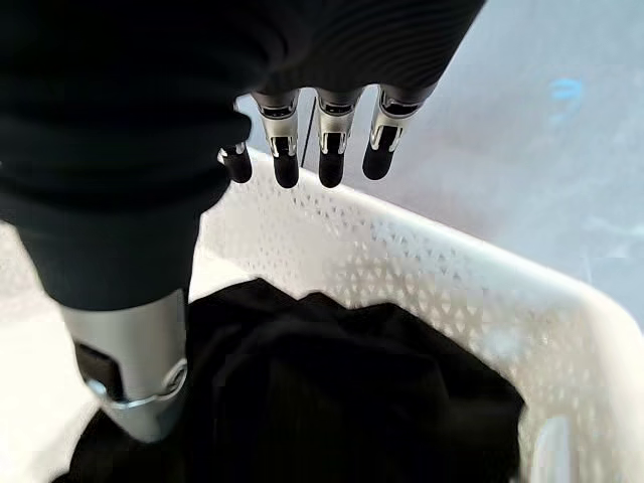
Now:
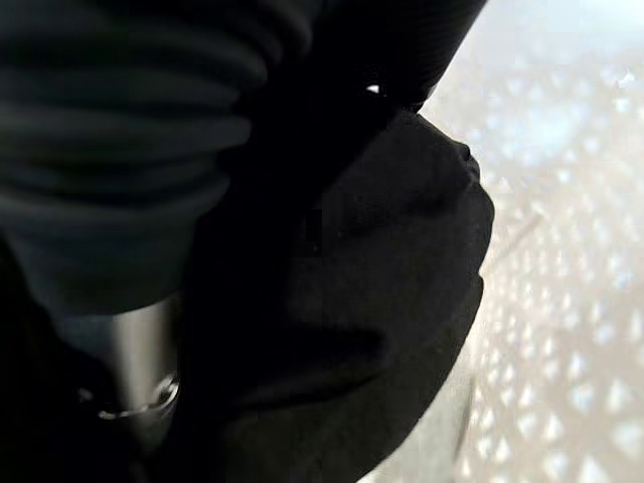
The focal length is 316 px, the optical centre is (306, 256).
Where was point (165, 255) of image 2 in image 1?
on the gripper
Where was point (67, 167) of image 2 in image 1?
on the gripper
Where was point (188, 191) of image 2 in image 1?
on the gripper
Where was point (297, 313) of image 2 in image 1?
out of view
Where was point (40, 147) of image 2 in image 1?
on the gripper
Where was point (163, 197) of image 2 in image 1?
on the gripper
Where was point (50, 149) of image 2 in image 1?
on the gripper
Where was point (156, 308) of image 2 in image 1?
on the gripper
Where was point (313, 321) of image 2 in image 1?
out of view
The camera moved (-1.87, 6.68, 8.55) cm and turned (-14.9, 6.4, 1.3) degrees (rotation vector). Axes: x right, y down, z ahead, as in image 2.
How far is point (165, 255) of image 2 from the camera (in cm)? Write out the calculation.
Same point in image 1: it moves with the camera, so can't triangulate
Estimated depth ≈ 5.8 cm
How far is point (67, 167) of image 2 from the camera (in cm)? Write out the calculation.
Same point in image 1: it moves with the camera, so can't triangulate
Estimated depth ≈ 4.4 cm
